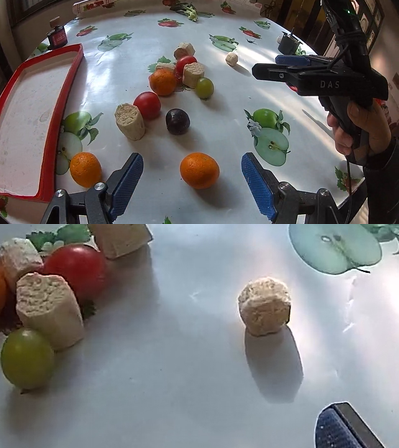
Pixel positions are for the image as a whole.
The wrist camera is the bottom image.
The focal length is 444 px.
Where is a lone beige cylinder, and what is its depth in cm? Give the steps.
Location: (264, 308)
Edges: (258, 278), (271, 334)
Size in the image = sqrt((271 - 258)**2 + (334 - 278)**2) = 57 px
Physical size ~ 2.8 cm
Distance from the camera = focal length * physical size / size in the image = 444 * 2.8 / 57 = 21.8 cm
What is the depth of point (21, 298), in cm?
20.6
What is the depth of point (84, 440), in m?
0.184
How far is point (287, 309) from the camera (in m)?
0.203
